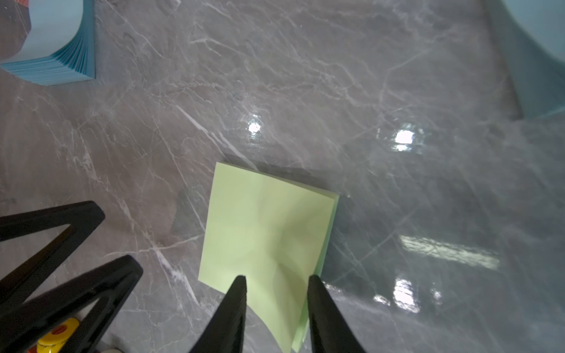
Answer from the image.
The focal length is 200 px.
### Determine the additional camera distance of the spot at pixel (42, 13) over the spot at pixel (422, 276). In cm, please. Number only.
6.5

### So how far away from us is the spot at pixel (193, 203) in this picture? In cm, please. Number only.
14.5

### Check whether the distance from the camera to the spot at pixel (99, 108) exceeds 8 cm. Answer yes or no.
Yes.

### the camera and the spot at pixel (274, 205) more than 20 cm apart? Answer yes or no.
No.

### How far back from the lens is the spot at pixel (305, 6)? In cm, please. Number only.
11.1

### How far is the spot at pixel (234, 152) from where the picture was taken? In cm, please. Number only.
13.2

